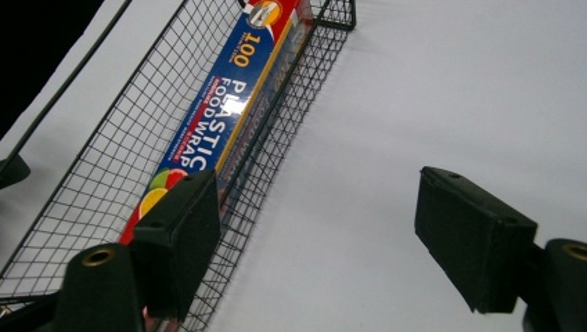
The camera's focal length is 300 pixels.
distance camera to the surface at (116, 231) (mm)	300
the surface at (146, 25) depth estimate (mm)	400
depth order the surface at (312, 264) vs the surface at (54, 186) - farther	surface at (54, 186)
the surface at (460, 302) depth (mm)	213
